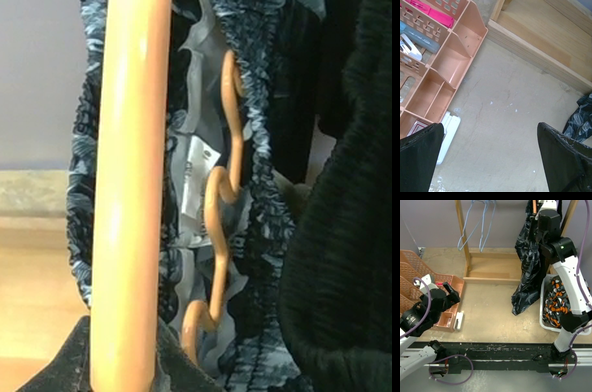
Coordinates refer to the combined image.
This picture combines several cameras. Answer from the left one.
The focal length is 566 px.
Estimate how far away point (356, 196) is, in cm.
17.6
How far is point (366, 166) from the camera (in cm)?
17.8
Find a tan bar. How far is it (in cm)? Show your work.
Pixel: (131, 143)
Endpoints: (93, 258), (159, 260)
Size in the image = √((159 - 93)² + (260 - 258)²) = 66 px
True size ≈ 1.2 cm
Depth = focal length · true size / size in the image = 566 · 1.2 / 66 = 10.3 cm
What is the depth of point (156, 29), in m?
0.101
